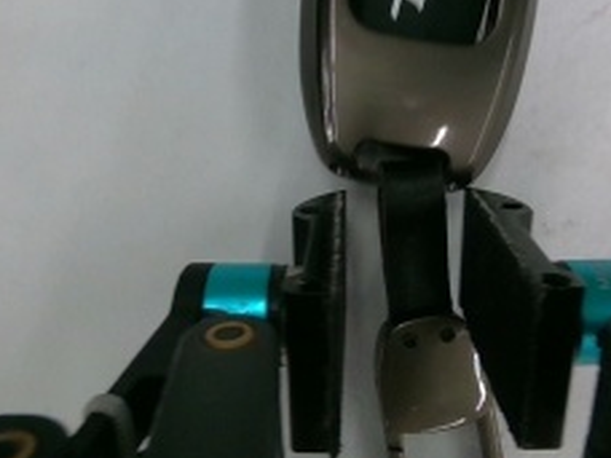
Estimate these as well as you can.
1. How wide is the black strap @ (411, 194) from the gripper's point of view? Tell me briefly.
I'd estimate 11 millimeters.
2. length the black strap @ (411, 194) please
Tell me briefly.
Roughly 28 millimeters at its longest.
